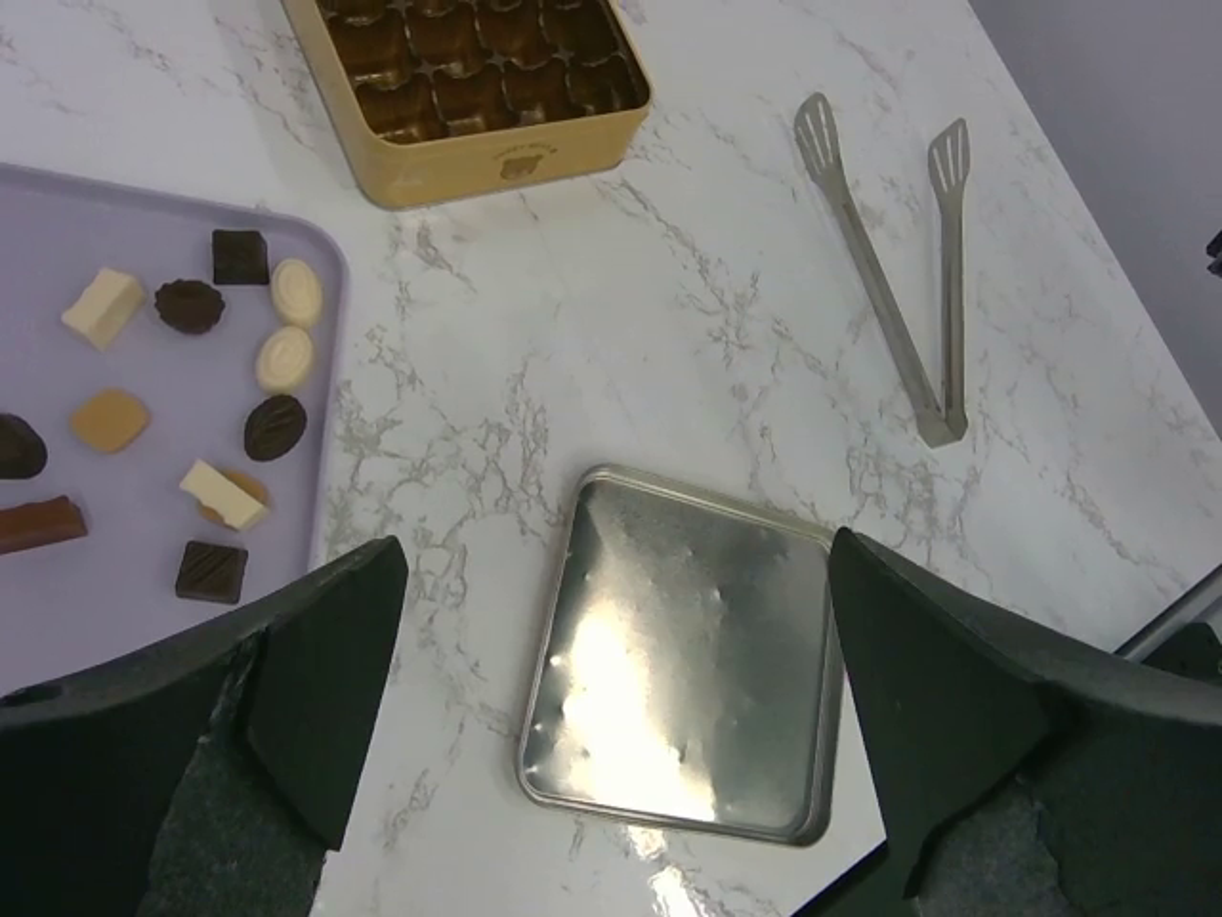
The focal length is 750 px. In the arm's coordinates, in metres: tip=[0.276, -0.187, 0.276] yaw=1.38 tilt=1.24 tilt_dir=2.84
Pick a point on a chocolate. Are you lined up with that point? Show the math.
Chocolate: at (277, 421)
Spot straight below the gripper: (453, 660)
Offset right in the picture ≈ -0.098 m
Offset up in the picture ≈ 0.112 m
Picture right, in the arm's axes = (cos(yaw), sin(yaw)) = (cos(1.38), sin(1.38)) = (0.190, 0.982)
Picture up, in the arm's axes = (-sin(yaw), cos(yaw)) = (-0.982, 0.190)
Move = offset right × picture right + offset up × picture up = -0.098 × (0.190, 0.982) + 0.112 × (-0.982, 0.190) = (-0.129, -0.075) m
New position = tip + move = (0.276, -0.187) + (-0.129, -0.075) = (0.147, -0.262) m
Length of the move = √((-0.129)² + (-0.075)²) = 0.149 m
Lined up (within 0.02 m)? 0.149 ≥ 0.02, so no
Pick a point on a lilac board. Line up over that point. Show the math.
Lilac board: at (83, 602)
Spot straight below the gripper: (453, 660)
Offset right in the picture ≈ -0.169 m
Offset up in the picture ≈ 0.020 m
Picture right, in the arm's axes = (cos(yaw), sin(yaw)) = (cos(1.38), sin(1.38)) = (0.190, 0.982)
Picture up, in the arm's axes = (-sin(yaw), cos(yaw)) = (-0.982, 0.190)
Move = offset right × picture right + offset up × picture up = -0.169 × (0.190, 0.982) + 0.020 × (-0.982, 0.190) = (-0.052, -0.162) m
New position = tip + move = (0.276, -0.187) + (-0.052, -0.162) = (0.224, -0.349) m
Length of the move = √((-0.052)² + (-0.162)²) = 0.170 m
Lined up to begin with (within 0.02 m)? 0.170 ≥ 0.02, so no
